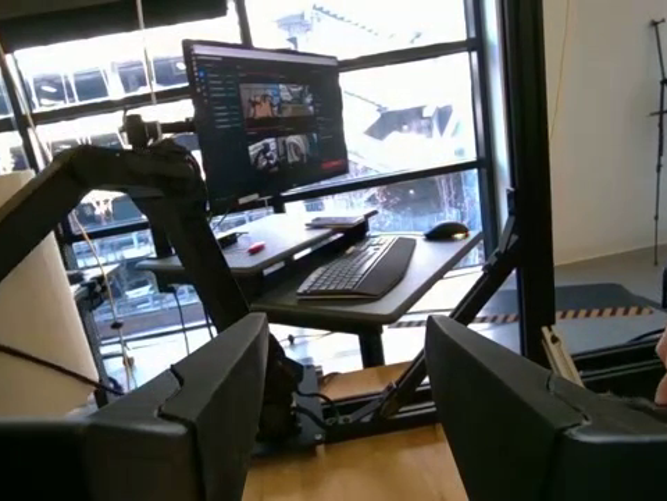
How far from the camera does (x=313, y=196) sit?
342.9cm

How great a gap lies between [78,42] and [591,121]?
3471 mm

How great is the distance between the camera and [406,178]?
11.409 feet

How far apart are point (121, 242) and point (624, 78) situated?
3.630 m

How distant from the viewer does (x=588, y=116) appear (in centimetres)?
322.5

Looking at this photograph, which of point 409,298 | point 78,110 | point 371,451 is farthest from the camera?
point 78,110

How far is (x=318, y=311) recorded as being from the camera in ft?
2.896

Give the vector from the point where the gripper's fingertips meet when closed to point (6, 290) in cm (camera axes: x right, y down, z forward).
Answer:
(-30.6, 1.7, 28.4)

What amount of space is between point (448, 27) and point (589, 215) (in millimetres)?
1701

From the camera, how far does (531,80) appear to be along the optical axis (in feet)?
1.685

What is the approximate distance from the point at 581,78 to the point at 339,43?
1.666m

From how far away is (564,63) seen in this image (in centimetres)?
313.4

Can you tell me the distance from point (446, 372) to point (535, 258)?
0.529 m

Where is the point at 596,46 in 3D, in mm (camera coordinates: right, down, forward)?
(1752, -1360, 3118)

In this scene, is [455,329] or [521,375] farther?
[455,329]

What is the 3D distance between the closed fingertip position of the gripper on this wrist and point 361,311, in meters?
0.756

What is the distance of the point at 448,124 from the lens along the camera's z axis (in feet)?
11.268

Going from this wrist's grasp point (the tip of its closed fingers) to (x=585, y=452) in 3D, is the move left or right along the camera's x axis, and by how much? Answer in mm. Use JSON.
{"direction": "right", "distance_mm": 28}

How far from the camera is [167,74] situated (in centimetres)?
289.4

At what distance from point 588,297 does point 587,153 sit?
106.1 cm

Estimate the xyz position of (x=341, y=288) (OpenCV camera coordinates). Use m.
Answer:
(0.014, 0.080, 0.945)

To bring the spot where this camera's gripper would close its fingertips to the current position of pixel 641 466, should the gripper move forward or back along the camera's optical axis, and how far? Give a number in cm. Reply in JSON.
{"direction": "back", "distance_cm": 6.1}

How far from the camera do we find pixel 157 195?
0.458 m

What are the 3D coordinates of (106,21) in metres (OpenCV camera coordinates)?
(-1.411, -1.419, 2.690)

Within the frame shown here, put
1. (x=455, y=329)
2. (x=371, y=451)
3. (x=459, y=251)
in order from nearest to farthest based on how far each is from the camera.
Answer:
(x=455, y=329), (x=371, y=451), (x=459, y=251)

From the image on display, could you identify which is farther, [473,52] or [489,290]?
[473,52]

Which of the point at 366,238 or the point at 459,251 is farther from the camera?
the point at 366,238
